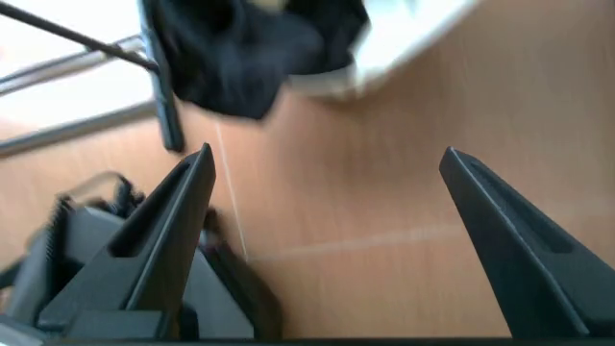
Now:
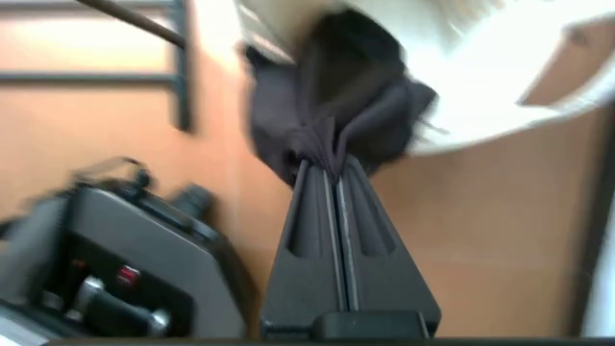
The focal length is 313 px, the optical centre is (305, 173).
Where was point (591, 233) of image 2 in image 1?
out of view
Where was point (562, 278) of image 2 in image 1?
out of view
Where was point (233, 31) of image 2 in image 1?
hidden
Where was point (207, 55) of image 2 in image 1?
hidden
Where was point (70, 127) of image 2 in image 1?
[79, 171]
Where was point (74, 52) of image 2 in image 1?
[73, 101]
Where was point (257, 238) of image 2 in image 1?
[267, 249]
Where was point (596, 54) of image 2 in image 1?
out of view
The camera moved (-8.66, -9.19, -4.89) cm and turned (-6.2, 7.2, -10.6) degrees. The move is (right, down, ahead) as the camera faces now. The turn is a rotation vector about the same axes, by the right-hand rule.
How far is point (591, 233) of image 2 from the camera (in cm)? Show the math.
Same point in image 1: out of view, so can't triangulate
Depth ≈ 69.0 cm
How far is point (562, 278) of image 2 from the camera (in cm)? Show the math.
Same point in image 1: out of view, so can't triangulate
Depth ≈ 72.3 cm
